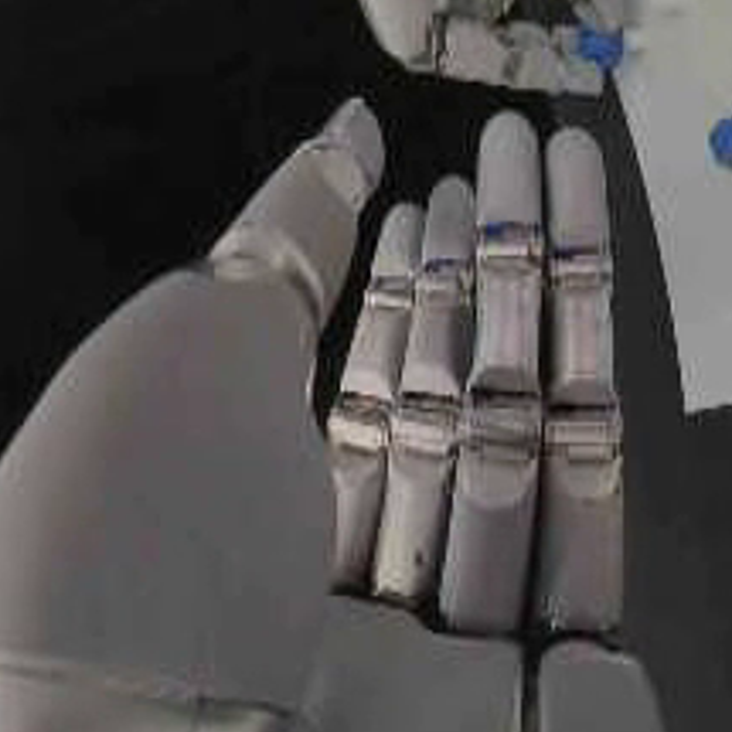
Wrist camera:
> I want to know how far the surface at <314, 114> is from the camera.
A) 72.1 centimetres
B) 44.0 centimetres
A
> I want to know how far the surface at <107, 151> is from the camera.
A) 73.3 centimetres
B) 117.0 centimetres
A
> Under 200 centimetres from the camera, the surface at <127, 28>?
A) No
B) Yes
B
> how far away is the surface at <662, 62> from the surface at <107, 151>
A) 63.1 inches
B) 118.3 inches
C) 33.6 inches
C
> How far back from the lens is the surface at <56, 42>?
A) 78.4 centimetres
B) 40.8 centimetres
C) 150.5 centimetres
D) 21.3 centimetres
A
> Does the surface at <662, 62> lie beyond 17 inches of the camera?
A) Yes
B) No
B
